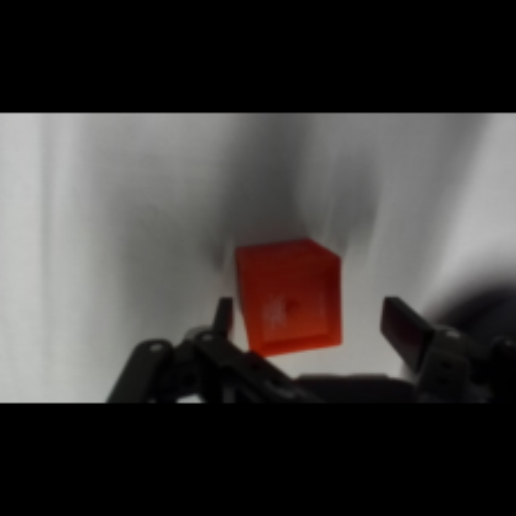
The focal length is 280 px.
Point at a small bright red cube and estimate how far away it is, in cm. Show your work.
Pixel: (289, 296)
Edge pixels: (242, 303), (340, 290)
Span in the image = sqrt((340 - 242)^2 + (303 - 290)^2) = 99 px
Physical span: about 5.5 cm
Depth = focal length * physical span / span in the image = 280 * 5.5 / 99 = 15.6 cm
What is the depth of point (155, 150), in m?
0.172
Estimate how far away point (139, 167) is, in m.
0.173
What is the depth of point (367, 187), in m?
0.193
